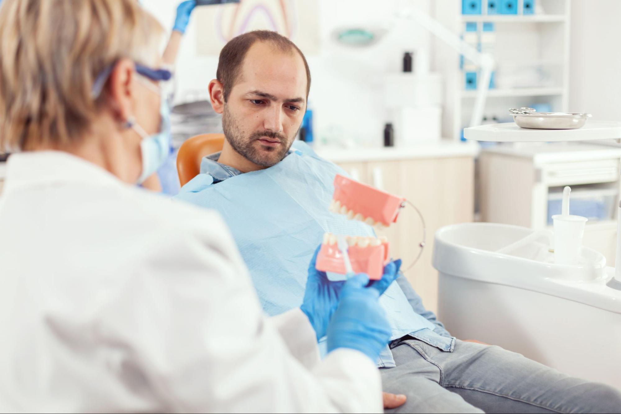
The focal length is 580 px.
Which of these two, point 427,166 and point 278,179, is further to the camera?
point 427,166

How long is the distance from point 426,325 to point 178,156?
0.92 meters

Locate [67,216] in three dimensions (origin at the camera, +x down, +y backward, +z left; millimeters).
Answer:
(11, -710, 298)

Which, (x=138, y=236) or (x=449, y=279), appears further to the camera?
(x=449, y=279)

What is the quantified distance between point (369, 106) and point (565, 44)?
113cm

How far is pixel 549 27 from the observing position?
134 inches

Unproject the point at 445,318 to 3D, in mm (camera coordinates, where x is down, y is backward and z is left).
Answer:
(331, -1722, -402)

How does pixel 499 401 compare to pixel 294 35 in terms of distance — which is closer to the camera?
pixel 499 401

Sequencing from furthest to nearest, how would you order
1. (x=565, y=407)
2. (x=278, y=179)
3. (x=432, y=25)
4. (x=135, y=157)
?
(x=432, y=25) > (x=278, y=179) > (x=565, y=407) > (x=135, y=157)

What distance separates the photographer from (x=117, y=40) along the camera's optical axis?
2.52 ft

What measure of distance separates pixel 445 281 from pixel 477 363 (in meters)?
0.40

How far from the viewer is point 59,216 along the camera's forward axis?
0.71 m

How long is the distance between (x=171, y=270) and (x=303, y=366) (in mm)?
388

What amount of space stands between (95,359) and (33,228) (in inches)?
7.1

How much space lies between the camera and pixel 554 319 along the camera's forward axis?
1.42 meters

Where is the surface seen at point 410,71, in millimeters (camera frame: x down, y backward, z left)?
(-760, -3246, -560)

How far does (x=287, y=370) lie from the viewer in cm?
77

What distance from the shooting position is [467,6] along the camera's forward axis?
10.5 ft

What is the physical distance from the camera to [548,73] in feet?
10.9

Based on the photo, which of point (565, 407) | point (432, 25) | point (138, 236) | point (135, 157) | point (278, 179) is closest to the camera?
point (138, 236)

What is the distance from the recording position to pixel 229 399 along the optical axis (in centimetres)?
71

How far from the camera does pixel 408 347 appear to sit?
1389mm

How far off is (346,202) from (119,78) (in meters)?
0.50
